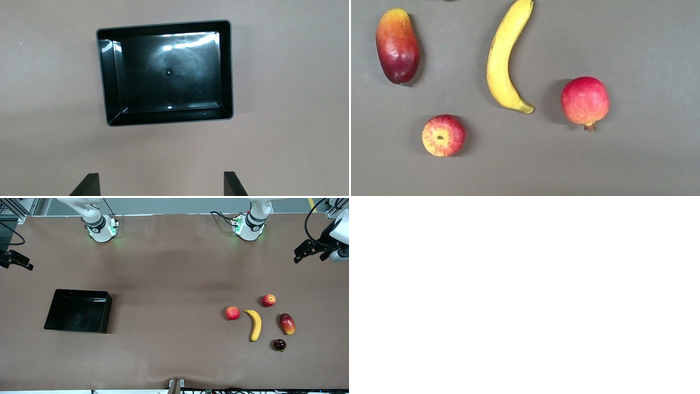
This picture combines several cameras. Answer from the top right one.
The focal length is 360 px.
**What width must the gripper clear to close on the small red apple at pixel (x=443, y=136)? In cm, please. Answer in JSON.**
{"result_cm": 7.2}

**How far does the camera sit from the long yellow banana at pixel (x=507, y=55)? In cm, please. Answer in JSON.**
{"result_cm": 59.2}

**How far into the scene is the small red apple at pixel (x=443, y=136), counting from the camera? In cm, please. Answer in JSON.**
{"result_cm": 57.9}

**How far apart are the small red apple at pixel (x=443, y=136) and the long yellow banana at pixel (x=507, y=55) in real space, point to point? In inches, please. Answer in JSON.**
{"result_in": 6.6}

